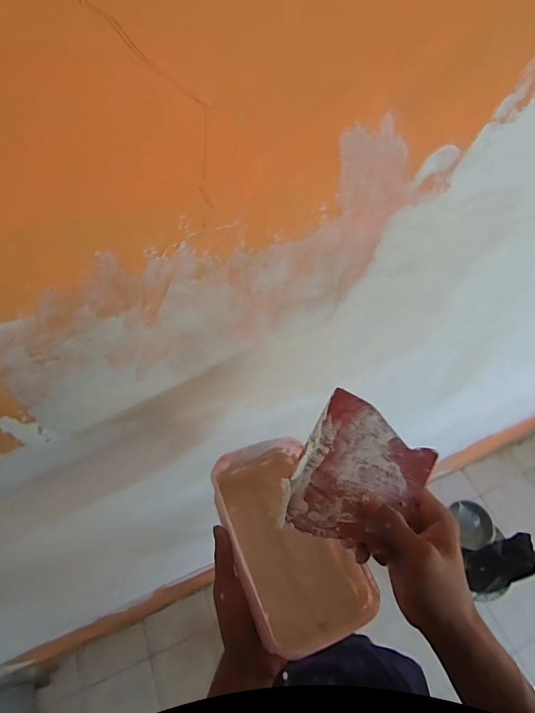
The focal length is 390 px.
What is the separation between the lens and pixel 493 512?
2.091 m

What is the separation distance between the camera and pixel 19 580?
1463 millimetres

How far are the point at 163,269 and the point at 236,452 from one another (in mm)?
221

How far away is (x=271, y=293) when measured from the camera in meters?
0.348

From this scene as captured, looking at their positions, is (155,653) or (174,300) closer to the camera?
(174,300)

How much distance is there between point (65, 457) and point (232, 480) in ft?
0.602

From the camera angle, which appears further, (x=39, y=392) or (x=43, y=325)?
(x=39, y=392)

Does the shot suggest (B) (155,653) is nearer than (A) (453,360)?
No

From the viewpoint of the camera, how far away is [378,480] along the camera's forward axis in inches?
13.51

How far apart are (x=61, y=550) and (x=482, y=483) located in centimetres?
205.8

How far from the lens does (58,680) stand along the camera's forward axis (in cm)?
164.5

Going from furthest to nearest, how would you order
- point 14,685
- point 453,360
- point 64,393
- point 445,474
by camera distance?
point 445,474 → point 14,685 → point 453,360 → point 64,393

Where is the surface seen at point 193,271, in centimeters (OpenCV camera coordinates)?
(-5.5, -6.3, 29.1)

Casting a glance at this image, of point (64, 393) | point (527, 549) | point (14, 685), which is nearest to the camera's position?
point (64, 393)

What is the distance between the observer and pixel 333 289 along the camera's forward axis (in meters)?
0.378

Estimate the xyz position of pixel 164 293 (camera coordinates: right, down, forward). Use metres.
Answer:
(-0.078, -0.048, 0.298)

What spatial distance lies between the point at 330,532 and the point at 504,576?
1.481 meters

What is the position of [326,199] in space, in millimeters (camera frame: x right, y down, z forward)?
(43, -115, 286)

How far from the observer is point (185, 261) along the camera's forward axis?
28.1 cm

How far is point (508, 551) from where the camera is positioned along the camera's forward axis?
4.486 feet

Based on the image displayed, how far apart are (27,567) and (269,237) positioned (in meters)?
1.737

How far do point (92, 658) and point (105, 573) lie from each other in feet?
1.318

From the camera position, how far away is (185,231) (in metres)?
0.261
